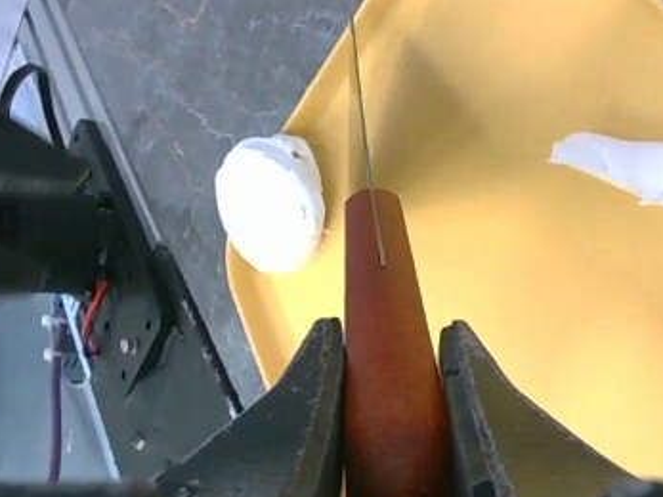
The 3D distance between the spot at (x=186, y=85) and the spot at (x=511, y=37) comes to 24.7 cm.
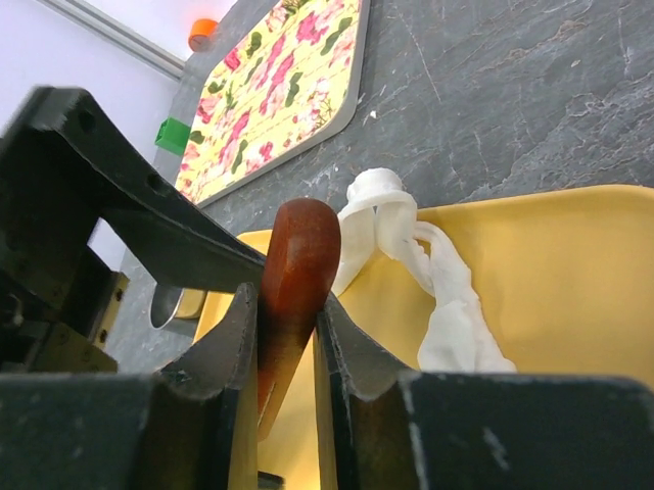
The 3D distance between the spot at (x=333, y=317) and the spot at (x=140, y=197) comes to 8.7 cm.
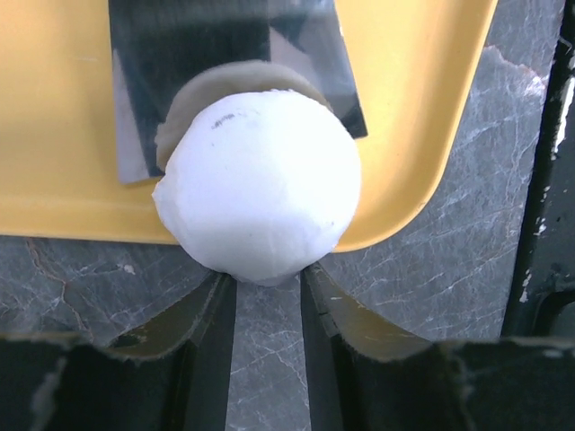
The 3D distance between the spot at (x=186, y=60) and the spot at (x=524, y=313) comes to 18.3 cm.
